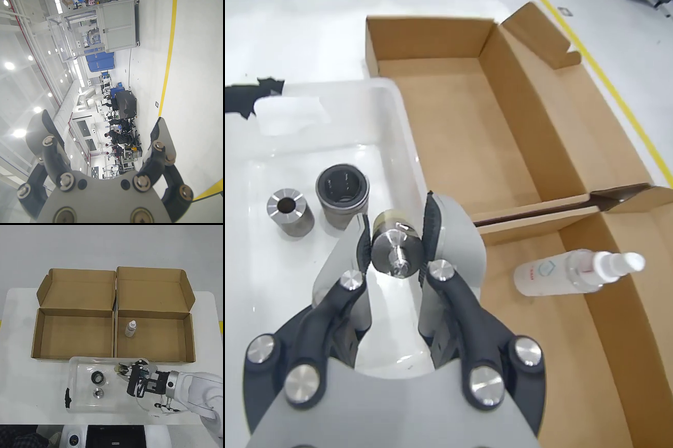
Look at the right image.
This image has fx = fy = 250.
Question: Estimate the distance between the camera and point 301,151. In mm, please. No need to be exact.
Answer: about 288 mm

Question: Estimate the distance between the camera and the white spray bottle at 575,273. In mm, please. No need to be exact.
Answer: about 240 mm

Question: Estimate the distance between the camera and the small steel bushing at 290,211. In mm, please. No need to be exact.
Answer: about 231 mm

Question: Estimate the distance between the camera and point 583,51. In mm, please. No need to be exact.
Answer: about 1892 mm

